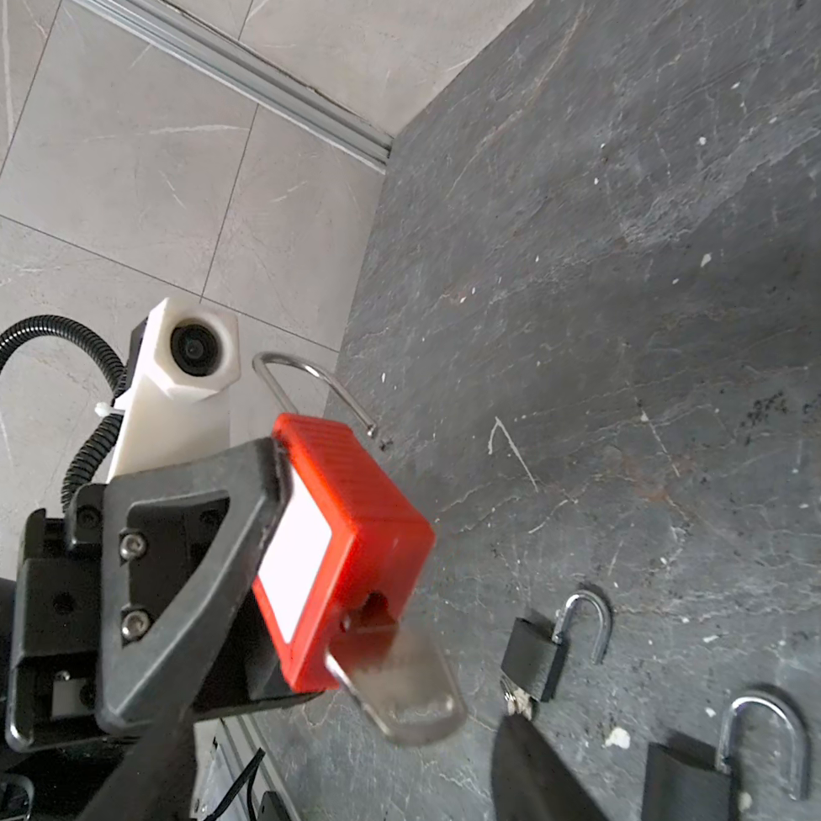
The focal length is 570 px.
If the white label at (298,548) were nudged slightly to the right from the camera's view, would the white label at (298,548) and the matt black padlock at (691,794) end up closer together or further apart?
(a) closer together
(b) further apart
a
Which half of the picture (right or left) would you mask so that the matt black padlock at (691,794) disappears?
(a) left
(b) right
b
Would the white label at (298,548) take up less of the picture if it were relocated to the matt black padlock at (691,794)'s position?
(a) no
(b) yes
b
